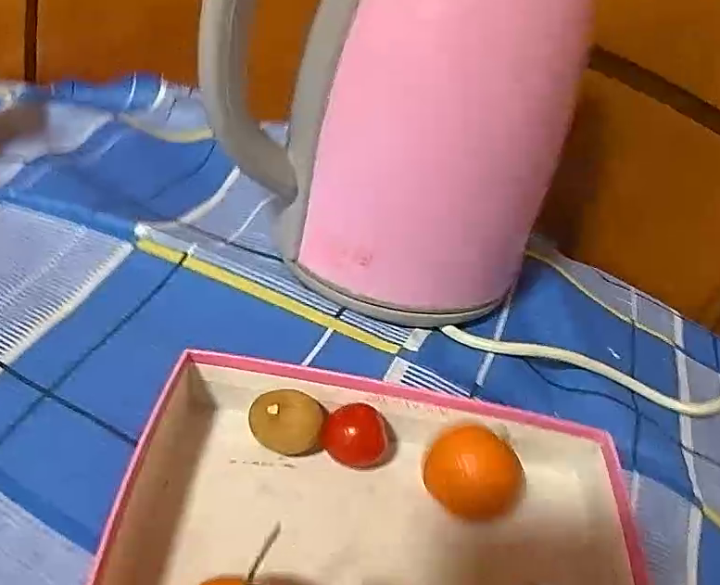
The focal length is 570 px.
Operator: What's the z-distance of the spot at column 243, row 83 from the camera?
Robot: 24.6cm
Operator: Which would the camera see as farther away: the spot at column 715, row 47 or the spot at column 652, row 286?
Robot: the spot at column 652, row 286
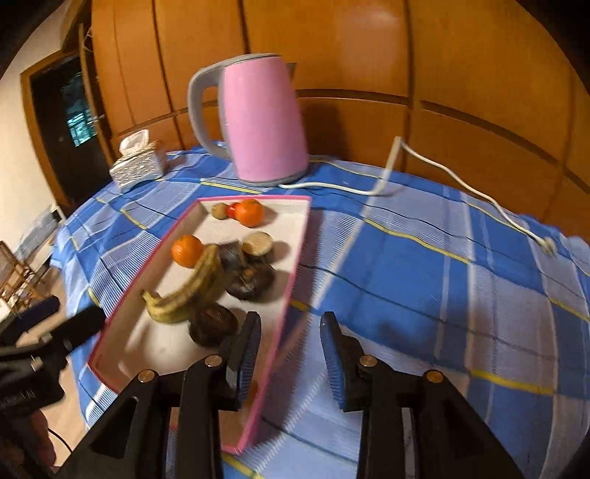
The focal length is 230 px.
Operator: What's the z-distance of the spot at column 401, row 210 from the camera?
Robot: 31.8cm
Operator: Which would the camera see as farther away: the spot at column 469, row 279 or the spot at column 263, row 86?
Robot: the spot at column 263, row 86
